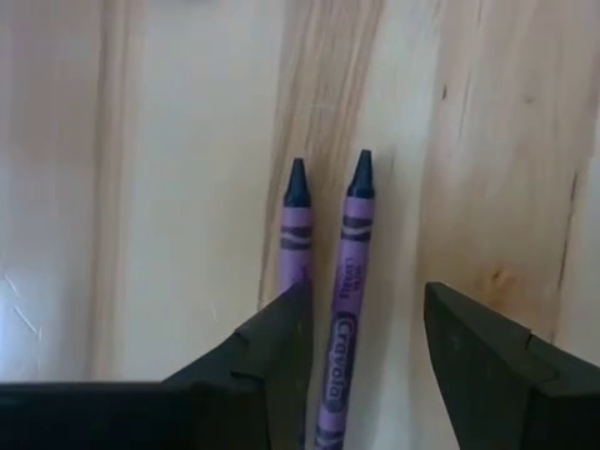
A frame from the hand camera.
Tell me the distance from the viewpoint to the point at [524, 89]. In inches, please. 4.1 inches.
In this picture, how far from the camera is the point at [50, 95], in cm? 13.2 centimeters.
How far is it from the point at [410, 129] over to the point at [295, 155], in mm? 33 millimeters.
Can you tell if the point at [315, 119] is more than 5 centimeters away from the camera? Yes.
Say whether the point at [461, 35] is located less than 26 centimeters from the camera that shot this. Yes.
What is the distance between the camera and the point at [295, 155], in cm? 11.8 centimeters.
